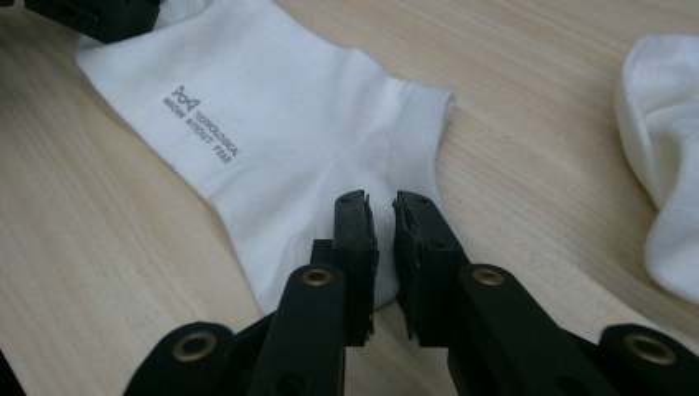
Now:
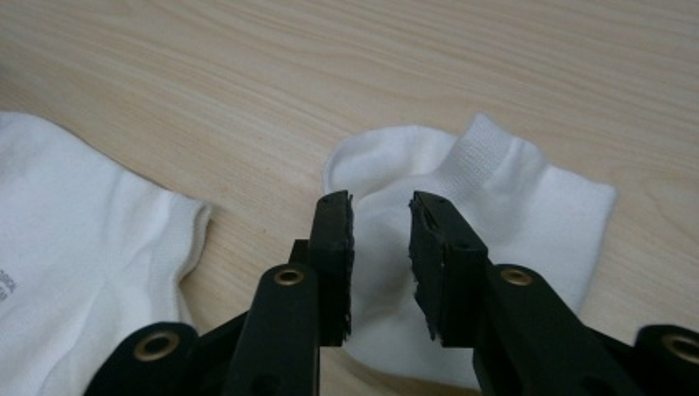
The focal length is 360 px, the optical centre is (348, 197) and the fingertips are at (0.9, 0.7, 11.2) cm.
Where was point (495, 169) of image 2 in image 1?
out of view
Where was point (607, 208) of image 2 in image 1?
out of view
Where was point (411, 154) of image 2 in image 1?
out of view
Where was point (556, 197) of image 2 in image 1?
out of view
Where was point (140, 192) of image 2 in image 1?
[372, 72]
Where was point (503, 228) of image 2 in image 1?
out of view
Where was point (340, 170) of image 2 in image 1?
[640, 71]
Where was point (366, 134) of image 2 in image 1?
[665, 38]
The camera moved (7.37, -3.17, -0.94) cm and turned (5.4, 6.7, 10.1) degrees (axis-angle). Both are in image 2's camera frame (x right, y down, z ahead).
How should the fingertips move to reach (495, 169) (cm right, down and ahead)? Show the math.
Match in image 1: out of view, so can't triangulate
Depth ~ 11.9 cm
Right of the camera = (x - centre x) * depth / focal length = (495 - 348) * 11.9 / 360 = 4.9 cm
Down from the camera = (y - centre y) * depth / focal length = (169 - 197) * 11.9 / 360 = -0.9 cm
Offset = (right, down, depth) - fingertips = (4.9, -0.9, 11.9) - (0.9, 0.7, 11.2) = (4.0, -1.6, 0.7) cm
Between the fingers? maybe
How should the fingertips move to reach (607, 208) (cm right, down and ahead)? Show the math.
Match in image 1: out of view, so can't triangulate
Depth ~ 12.1 cm
Right of the camera = (x - centre x) * depth / focal length = (607 - 348) * 12.1 / 360 = 8.7 cm
Down from the camera = (y - centre y) * depth / focal length = (208 - 197) * 12.1 / 360 = 0.4 cm
Offset = (right, down, depth) - fingertips = (8.7, 0.4, 12.1) - (0.9, 0.7, 11.2) = (7.8, -0.3, 0.9) cm
Between the fingers? no
